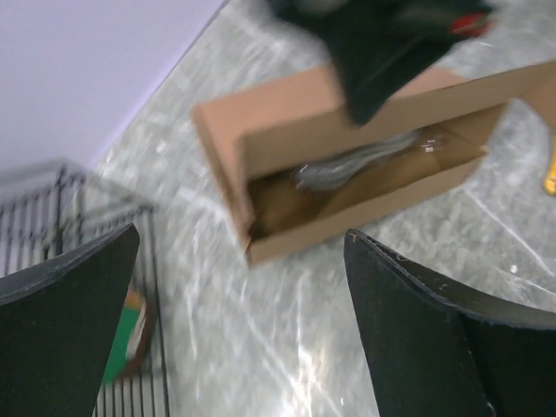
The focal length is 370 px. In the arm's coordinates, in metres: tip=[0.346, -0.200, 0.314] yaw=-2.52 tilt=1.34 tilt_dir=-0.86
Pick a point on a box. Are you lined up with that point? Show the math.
Box: pixel (272, 127)
Going straight down, the gripper lands at: (341, 320)
Offset right in the image ~ 0.002 m
Offset up in the image ~ 0.081 m
Image right, in the arm's axes = (cos(yaw), sin(yaw)) = (cos(-2.52), sin(-2.52)) = (-0.813, -0.582)
Image up, in the arm's axes = (-sin(yaw), cos(yaw)) = (0.582, -0.813)
Move = offset right * image right + offset up * image up = 0.002 * (-0.813, -0.582) + 0.081 * (0.582, -0.813) = (0.046, -0.067) m
New position = tip + move = (0.346, -0.200) + (0.046, -0.067) = (0.392, -0.267) m
Distance to move = sqrt(0.046**2 + (-0.067)**2) = 0.081 m
Lined up (within 0.02 m)? 0.081 >= 0.02, so no
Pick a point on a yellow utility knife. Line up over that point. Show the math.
Yellow utility knife: pixel (550, 177)
Going straight down, the gripper lands at: (341, 320)
Offset right in the image ~ 0.233 m
Offset up in the image ~ 0.136 m
Image right, in the arm's axes = (cos(yaw), sin(yaw)) = (cos(-2.52), sin(-2.52)) = (-0.813, -0.582)
Image up, in the arm's axes = (-sin(yaw), cos(yaw)) = (0.582, -0.813)
Move = offset right * image right + offset up * image up = 0.233 * (-0.813, -0.582) + 0.136 * (0.582, -0.813) = (-0.110, -0.246) m
New position = tip + move = (0.346, -0.200) + (-0.110, -0.246) = (0.236, -0.446) m
Distance to move = sqrt((-0.110)**2 + (-0.246)**2) = 0.269 m
Lined up before moving (within 0.02 m)? 0.269 >= 0.02, so no
